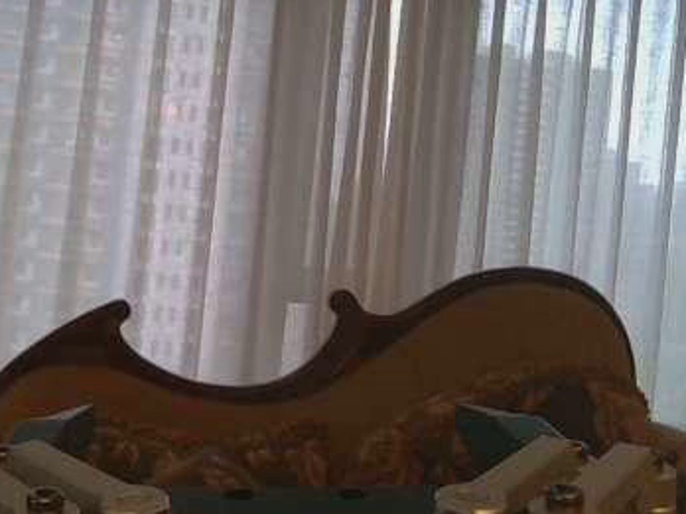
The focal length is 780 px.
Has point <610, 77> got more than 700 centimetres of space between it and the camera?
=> no
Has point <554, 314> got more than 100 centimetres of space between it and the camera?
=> yes
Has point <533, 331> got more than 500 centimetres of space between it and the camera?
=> no
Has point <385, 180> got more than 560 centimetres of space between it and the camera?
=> no
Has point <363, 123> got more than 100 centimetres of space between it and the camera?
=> yes
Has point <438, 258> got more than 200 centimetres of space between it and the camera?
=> yes
